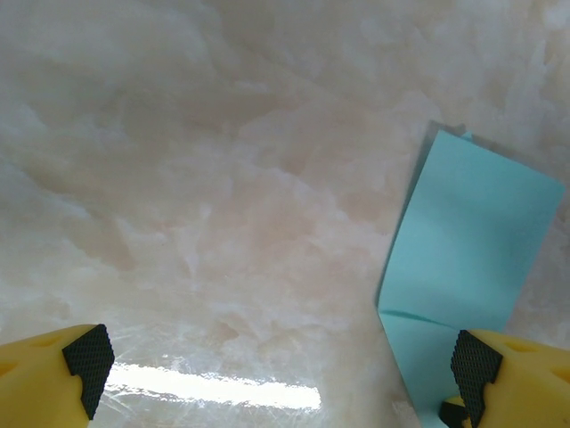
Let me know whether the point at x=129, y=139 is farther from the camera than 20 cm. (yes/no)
No.
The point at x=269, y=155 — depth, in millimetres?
I'd say 155 mm.
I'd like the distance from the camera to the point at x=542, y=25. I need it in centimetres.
Close to 20 cm.
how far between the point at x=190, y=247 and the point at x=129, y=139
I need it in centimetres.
Looks like 5 cm.
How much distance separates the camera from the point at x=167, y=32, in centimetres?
13 cm.
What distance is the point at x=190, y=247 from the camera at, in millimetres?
The camera is 147 mm from the point at x=190, y=247.
